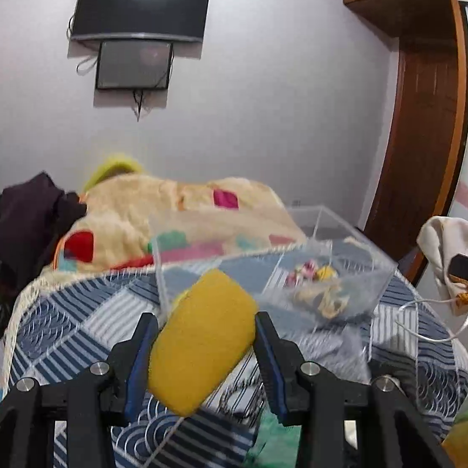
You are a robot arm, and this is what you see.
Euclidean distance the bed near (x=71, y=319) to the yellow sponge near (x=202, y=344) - 23 cm
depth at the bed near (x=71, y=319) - 26 cm
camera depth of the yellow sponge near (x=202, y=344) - 10 cm
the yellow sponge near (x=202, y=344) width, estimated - 3 cm
